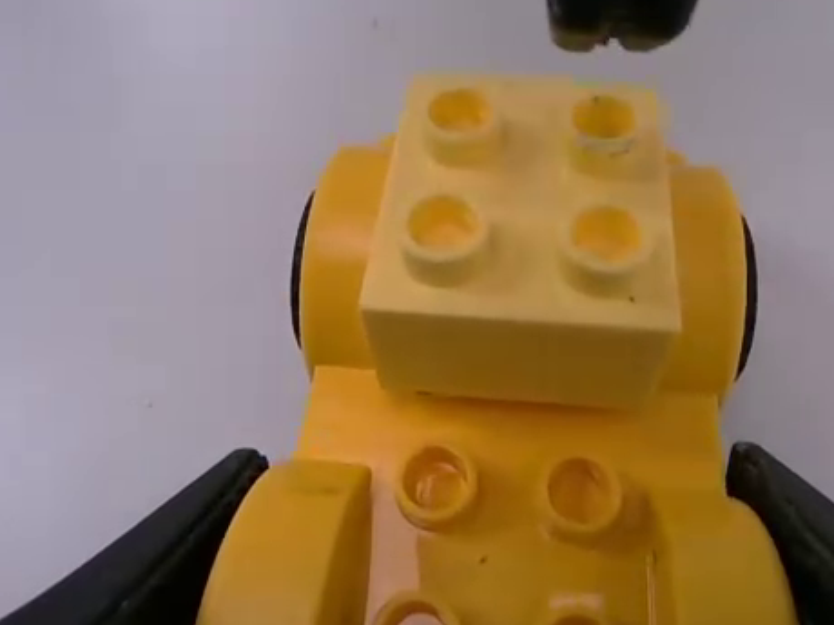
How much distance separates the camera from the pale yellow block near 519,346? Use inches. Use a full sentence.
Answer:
The z-distance from the camera to the pale yellow block near 519,346 is 3.0 inches.
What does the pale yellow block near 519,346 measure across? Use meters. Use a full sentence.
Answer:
A grasp on the pale yellow block near 519,346 requires a jaw opening of about 0.032 meters.
